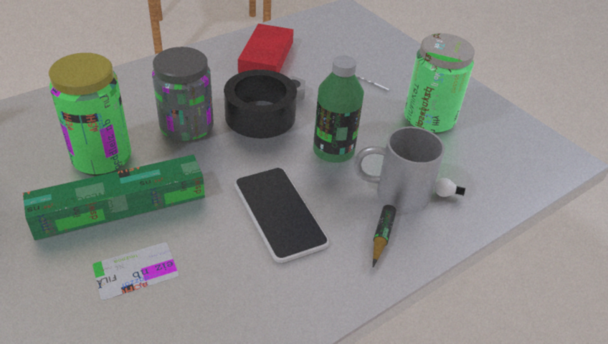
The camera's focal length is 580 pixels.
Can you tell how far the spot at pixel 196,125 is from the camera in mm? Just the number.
803
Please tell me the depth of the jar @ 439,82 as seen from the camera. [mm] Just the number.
804
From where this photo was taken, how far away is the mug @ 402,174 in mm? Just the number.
704
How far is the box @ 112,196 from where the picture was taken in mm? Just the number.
682
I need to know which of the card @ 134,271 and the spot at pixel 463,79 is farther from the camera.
spot at pixel 463,79
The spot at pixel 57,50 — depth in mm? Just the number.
2137
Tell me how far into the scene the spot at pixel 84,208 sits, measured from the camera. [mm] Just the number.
675
